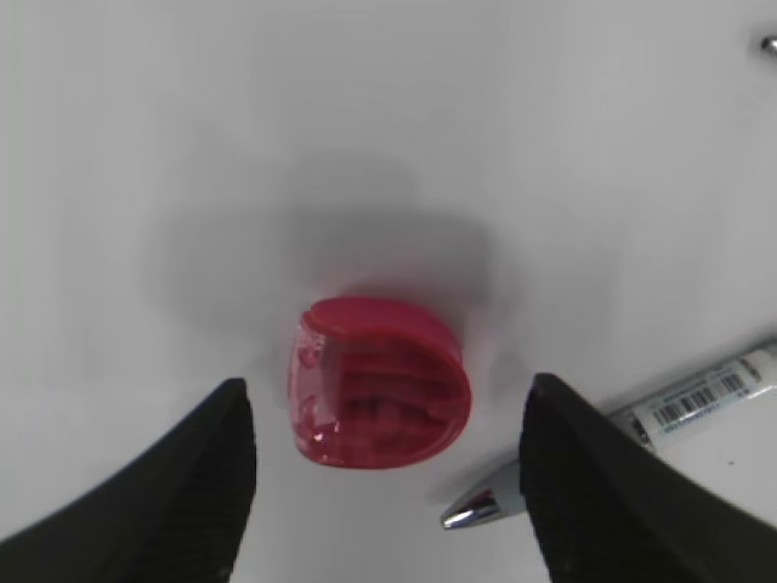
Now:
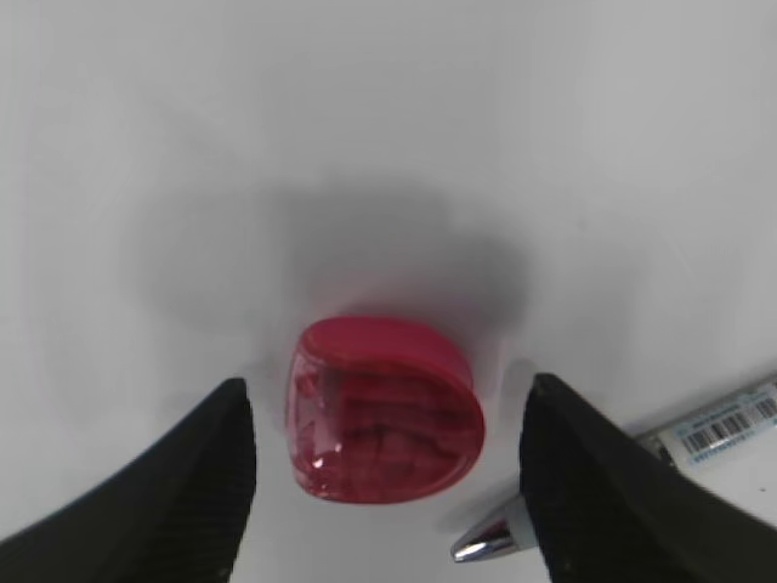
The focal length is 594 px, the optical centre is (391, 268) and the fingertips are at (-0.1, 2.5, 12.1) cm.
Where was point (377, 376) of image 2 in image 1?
[373, 351]
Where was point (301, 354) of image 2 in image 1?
[304, 329]
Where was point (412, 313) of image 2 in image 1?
[405, 296]
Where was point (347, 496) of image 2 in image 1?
[345, 461]
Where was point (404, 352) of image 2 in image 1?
[398, 328]
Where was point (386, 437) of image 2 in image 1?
[381, 408]
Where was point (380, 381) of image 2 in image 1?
[376, 355]
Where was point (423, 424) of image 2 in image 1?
[415, 394]
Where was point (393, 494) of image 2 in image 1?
[387, 460]
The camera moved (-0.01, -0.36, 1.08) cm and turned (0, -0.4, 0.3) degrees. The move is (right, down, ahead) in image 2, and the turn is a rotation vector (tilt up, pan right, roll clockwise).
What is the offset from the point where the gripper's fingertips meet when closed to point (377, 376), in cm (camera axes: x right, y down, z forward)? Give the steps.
In image 1: (373, 351)
Lens distortion: small
Without the rotation = (373, 351) rotated by (0, 0.4, -0.3) degrees = (378, 351)
Shift in y = 351 - 376 = -25 px
Pixels from centre = 351 - 268 = 83 px
Depth = (focal length * move down - pixels from centre * move ahead) / shift = (594 * (-0.36) - 83 * 1.08) / (-25) = (-213.84 - 89.64) / (-25) = -303.48 / (-25) = 12.1 cm
Right of the camera = (x - centre x) * depth / focal length = (377 - 391) * 12.1 / 594 = -0.3 cm
Down from the camera = (y - centre y) * depth / focal length = (376 - 268) * 12.1 / 594 = 2.2 cm
From the fingertips = (right, down, depth) - fingertips = (-0.3, 2.2, 12.1) - (-0.1, 2.5, 12.1) = (-0.2, -0.3, 0.0) cm
Would the fingertips close on that exact spot? yes
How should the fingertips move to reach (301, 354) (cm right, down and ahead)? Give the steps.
In image 1: (304, 329)
Lens distortion: small
Without the rotation = (304, 329) rotated by (0, 0.4, -0.3) degrees = (309, 329)
Shift in y = 329 - 354 = -25 px
Pixels from centre = 329 - 268 = 61 px
Depth = (focal length * move down - pixels from centre * move ahead) / shift = (594 * (-0.36) - 61 * 1.08) / (-25) = (-213.84 - 65.88) / (-25) = -279.72 / (-25) = 11.2 cm
Right of the camera = (x - centre x) * depth / focal length = (301 - 391) * 11.2 / 594 = -1.7 cm
Down from the camera = (y - centre y) * depth / focal length = (354 - 268) * 11.2 / 594 = 1.6 cm
From the fingertips = (right, down, depth) - fingertips = (-1.7, 1.6, 11.2) - (-0.1, 2.5, 12.1) = (-1.6, -0.9, -0.9) cm
Would the fingertips close on that exact spot? maybe
